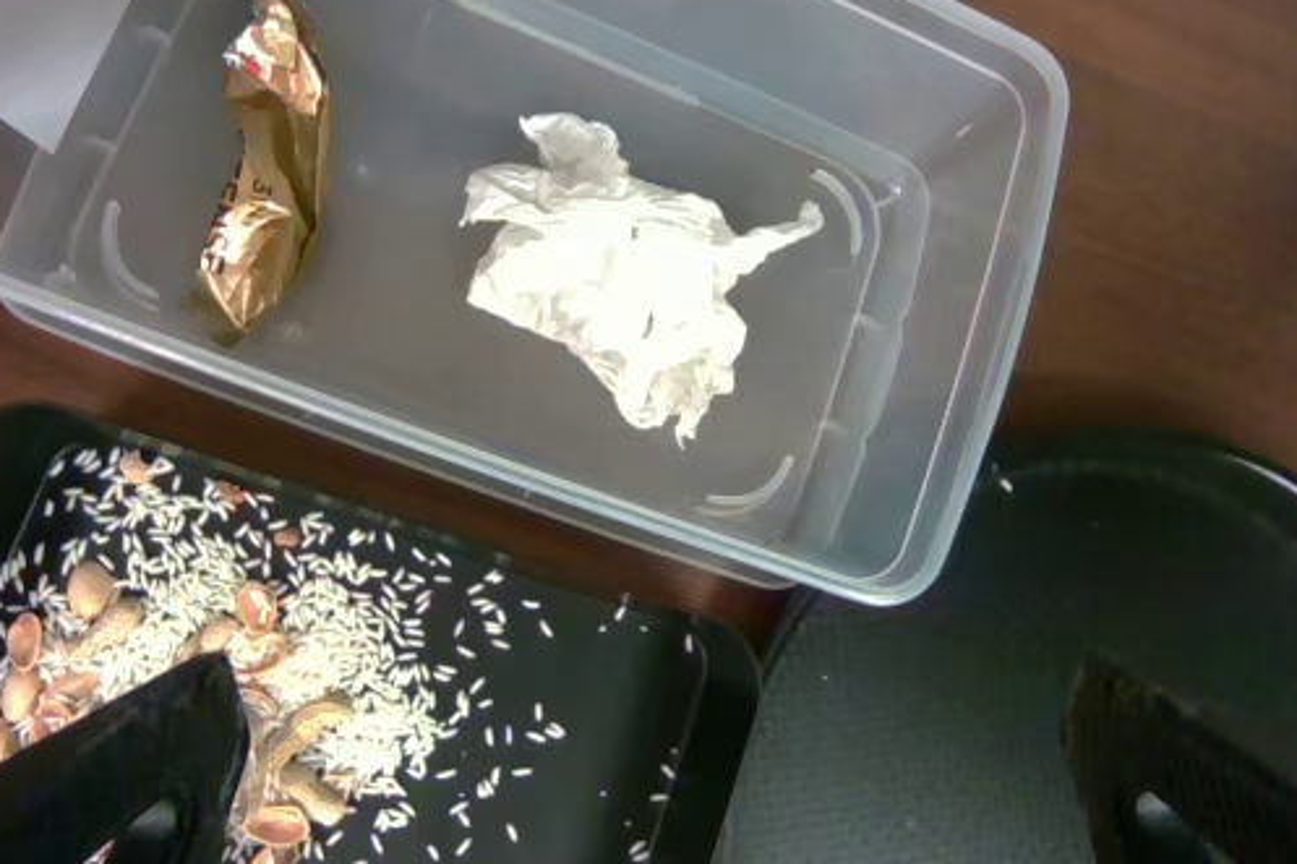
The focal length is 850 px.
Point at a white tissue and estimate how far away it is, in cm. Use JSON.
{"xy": [611, 267], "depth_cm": 29.7}
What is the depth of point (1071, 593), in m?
0.363
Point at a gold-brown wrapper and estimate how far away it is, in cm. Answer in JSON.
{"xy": [270, 215], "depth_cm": 28.9}
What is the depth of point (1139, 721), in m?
0.082
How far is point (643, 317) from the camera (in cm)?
29.8
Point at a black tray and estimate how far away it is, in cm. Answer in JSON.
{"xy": [645, 677], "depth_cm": 32.7}
